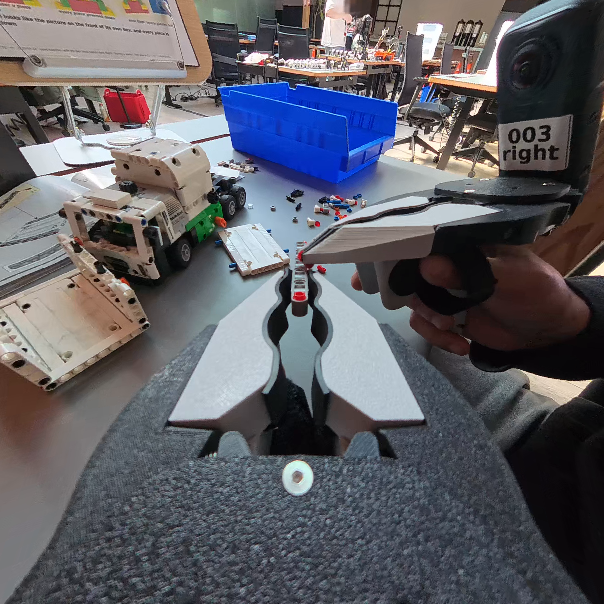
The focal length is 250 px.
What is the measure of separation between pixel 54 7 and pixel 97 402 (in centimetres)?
52.7

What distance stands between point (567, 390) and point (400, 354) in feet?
4.60

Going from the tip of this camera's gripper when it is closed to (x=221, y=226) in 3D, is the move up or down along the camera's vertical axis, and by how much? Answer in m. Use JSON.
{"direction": "up", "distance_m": 0.084}

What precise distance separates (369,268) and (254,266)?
0.450ft

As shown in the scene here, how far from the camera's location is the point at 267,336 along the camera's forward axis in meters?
0.09

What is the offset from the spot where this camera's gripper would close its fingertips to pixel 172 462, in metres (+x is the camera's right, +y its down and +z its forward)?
(-0.028, 0.050, -0.097)

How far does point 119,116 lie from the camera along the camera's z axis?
3.18 meters

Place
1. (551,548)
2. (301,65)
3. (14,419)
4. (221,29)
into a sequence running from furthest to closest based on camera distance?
(221,29), (301,65), (551,548), (14,419)

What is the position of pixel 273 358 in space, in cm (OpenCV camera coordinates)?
(-0.9, 1.8, 8.1)

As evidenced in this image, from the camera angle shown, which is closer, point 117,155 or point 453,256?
point 453,256

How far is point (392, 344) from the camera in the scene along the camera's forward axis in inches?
3.44

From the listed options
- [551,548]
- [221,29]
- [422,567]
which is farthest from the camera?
[221,29]

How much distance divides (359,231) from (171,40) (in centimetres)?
55.7

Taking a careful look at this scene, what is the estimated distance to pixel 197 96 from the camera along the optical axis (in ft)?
14.74

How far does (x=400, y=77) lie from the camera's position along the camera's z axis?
15.044 feet

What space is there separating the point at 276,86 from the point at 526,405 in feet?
2.47

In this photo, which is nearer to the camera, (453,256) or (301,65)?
(453,256)

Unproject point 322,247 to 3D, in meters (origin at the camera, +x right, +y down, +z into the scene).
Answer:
(0.010, -0.028, 0.129)

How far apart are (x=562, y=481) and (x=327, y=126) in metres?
0.50

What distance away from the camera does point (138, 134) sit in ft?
1.80

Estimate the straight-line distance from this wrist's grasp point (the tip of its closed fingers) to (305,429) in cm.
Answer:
9.8

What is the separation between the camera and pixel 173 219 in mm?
235

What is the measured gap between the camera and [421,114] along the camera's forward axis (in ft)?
8.65

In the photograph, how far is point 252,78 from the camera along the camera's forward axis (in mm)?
3488

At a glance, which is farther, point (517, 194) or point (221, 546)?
point (517, 194)

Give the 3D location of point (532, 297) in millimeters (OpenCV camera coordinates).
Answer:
(149, -3, 164)

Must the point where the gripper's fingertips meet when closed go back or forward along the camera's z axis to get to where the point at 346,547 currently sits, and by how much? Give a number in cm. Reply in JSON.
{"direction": "back", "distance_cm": 11.1}
